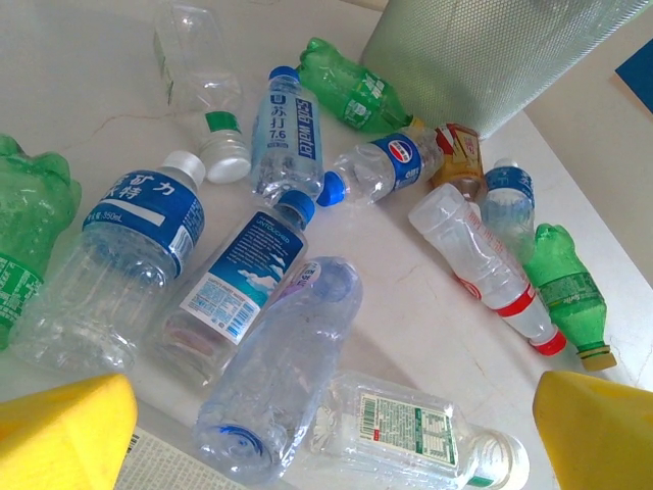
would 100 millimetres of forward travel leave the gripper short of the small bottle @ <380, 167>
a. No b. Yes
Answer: b. Yes
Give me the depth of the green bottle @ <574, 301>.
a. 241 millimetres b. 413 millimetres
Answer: b. 413 millimetres
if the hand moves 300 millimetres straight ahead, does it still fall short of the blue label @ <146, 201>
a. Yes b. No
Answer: b. No
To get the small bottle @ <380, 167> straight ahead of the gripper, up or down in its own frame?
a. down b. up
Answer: a. down
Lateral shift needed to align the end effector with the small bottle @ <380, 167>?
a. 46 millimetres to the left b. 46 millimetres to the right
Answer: b. 46 millimetres to the right
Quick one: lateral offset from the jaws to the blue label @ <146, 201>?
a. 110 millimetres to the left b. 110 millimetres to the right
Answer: a. 110 millimetres to the left
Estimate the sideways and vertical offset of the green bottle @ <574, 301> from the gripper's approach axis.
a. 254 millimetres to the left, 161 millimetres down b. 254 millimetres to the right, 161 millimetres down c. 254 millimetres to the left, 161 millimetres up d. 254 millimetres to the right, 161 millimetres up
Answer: b. 254 millimetres to the right, 161 millimetres down
